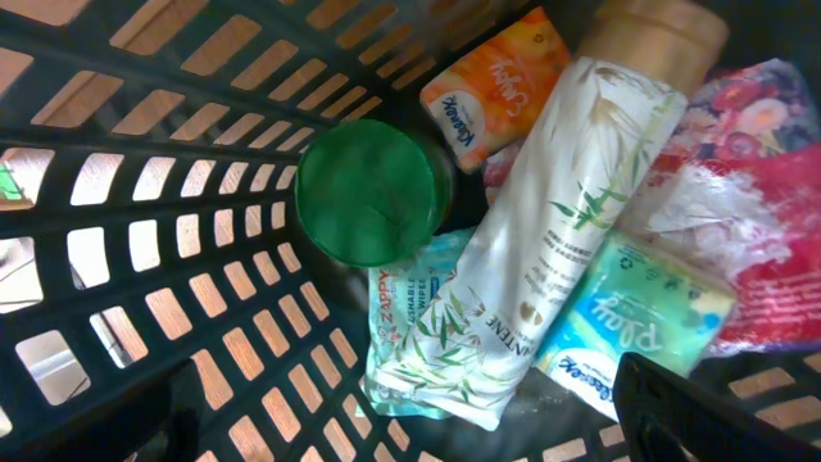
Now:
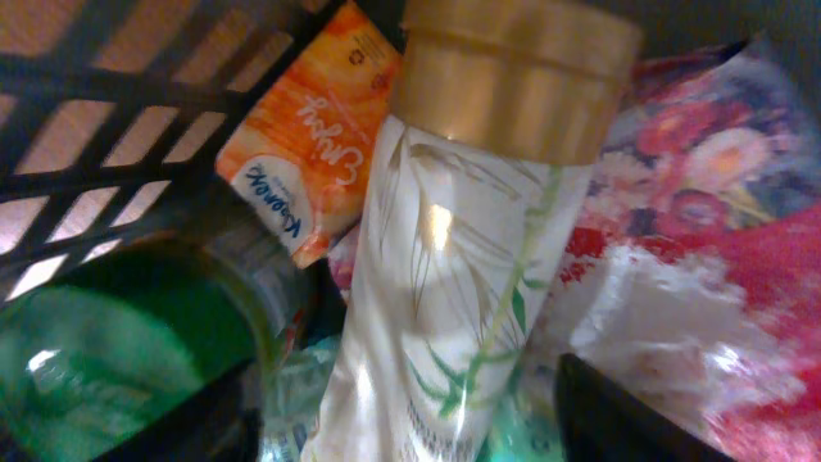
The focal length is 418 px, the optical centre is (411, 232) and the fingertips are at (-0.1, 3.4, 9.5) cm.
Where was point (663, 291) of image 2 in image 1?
[713, 192]
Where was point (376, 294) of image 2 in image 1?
[535, 169]
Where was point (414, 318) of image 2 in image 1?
[572, 168]
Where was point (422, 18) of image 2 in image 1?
[618, 8]
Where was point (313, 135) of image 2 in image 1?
[497, 82]
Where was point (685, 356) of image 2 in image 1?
[722, 225]
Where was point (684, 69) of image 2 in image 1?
[743, 66]
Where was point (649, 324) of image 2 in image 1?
[701, 209]
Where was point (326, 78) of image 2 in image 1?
[515, 48]
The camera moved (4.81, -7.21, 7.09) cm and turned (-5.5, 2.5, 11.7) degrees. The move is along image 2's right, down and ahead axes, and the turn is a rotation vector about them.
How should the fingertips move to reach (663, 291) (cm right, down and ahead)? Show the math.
Same point in image 1: (713, 192)
Lens distortion: small
With the camera's turn undone = (713, 192) rotated by (5.5, -2.5, -11.7) degrees = (674, 95)
Shift in y = 95 - 291 = -196 px
Pixels from centre = 95 - 232 = -137 px
Depth = (focal length * move down - pixels from centre * move ahead) / shift = (418 * (-7.21) - (-137) * 7.09) / (-196) = (-3013.78 - (-971.33)) / (-196) = -2042.45 / (-196) = 10.4 cm
Right of the camera = (x - centre x) * depth / focal length = (663 - 411) * 10.4 / 418 = 6.3 cm
Down from the camera = (y - centre y) * depth / focal length = (291 - 232) * 10.4 / 418 = 1.5 cm
From the fingertips = (right, down, depth) - fingertips = (6.3, 1.5, 10.4) - (-0.1, 3.4, 9.5) = (6.4, -1.9, 0.9) cm
Is that point where the fingertips would close? no
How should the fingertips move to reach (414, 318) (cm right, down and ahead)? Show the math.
Same point in image 1: (572, 168)
Lens distortion: small
With the camera's turn undone = (572, 168) rotated by (5.5, -2.5, -11.7) degrees = (535, 98)
Shift in y = 98 - 318 = -220 px
Pixels from centre = 98 - 232 = -134 px
Depth = (focal length * move down - pixels from centre * move ahead) / shift = (418 * (-7.21) - (-134) * 7.09) / (-220) = (-3013.78 - (-950.06)) / (-220) = -2063.72 / (-220) = 9.4 cm
Right of the camera = (x - centre x) * depth / focal length = (414 - 411) * 9.4 / 418 = 0.1 cm
Down from the camera = (y - centre y) * depth / focal length = (318 - 232) * 9.4 / 418 = 1.9 cm
From the fingertips = (right, down, depth) - fingertips = (0.1, 1.9, 9.4) - (-0.1, 3.4, 9.5) = (0.2, -1.5, -0.1) cm
Is that point where the fingertips would close? maybe
